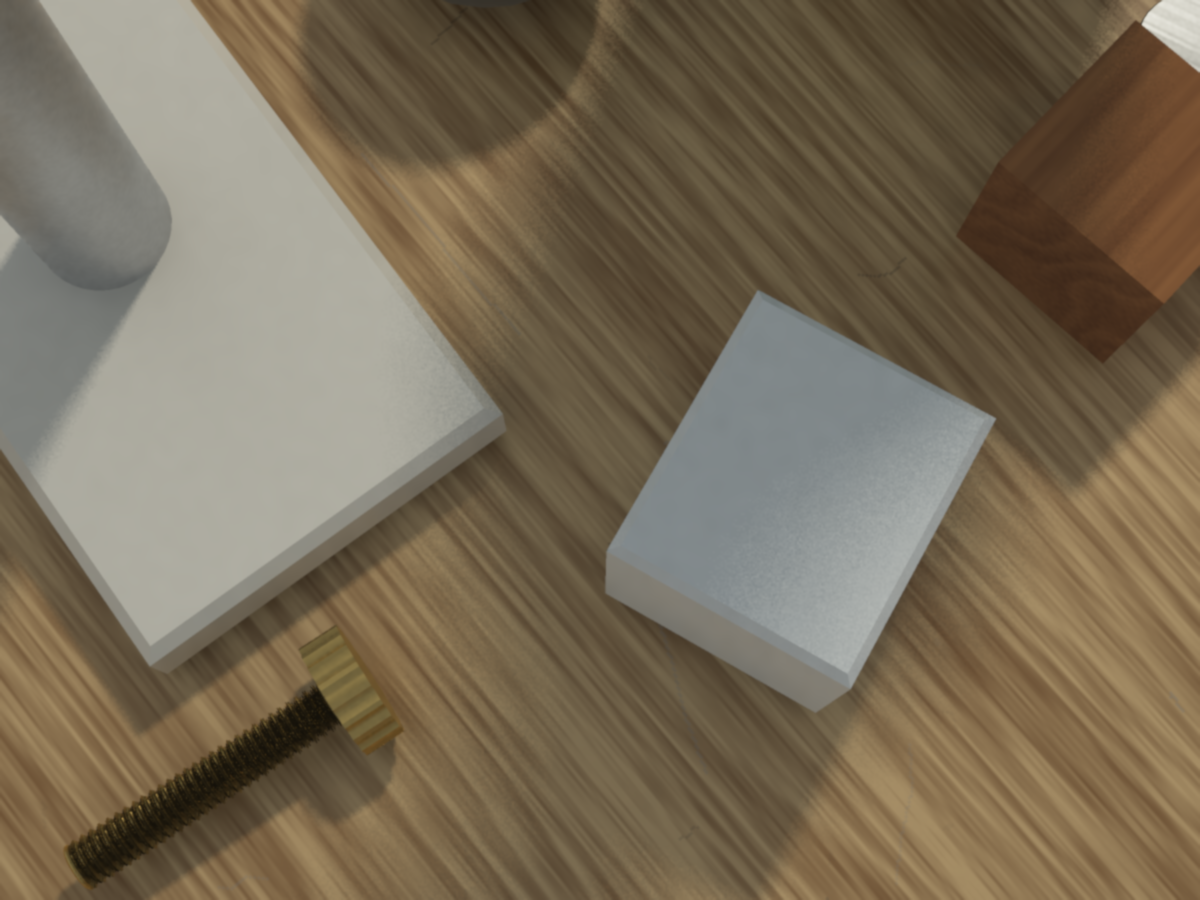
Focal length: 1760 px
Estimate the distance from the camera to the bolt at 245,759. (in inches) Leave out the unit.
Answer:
10.3
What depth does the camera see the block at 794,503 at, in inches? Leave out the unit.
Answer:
9.4
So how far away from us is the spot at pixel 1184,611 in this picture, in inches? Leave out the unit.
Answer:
10.9
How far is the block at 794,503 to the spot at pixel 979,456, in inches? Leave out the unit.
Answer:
2.2
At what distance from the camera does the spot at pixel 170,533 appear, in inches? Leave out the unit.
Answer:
10.5
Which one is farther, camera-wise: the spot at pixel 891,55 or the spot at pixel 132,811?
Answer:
spot at pixel 891,55
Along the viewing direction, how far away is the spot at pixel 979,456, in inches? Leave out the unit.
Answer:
11.2
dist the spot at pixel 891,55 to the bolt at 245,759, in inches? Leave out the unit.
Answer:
6.2
